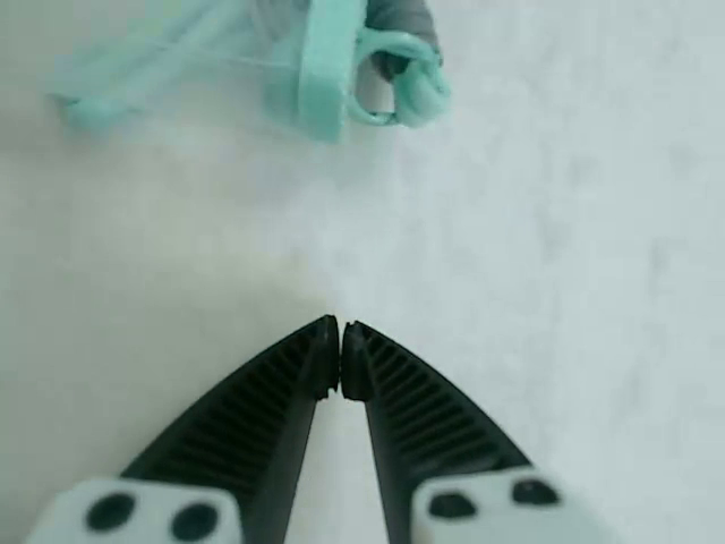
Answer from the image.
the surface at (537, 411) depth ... 15.4 centimeters
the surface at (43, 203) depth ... 14.2 centimeters
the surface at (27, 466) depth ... 13.5 centimeters
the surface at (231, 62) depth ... 15.3 centimeters
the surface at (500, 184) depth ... 15.9 centimeters
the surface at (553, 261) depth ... 15.9 centimeters
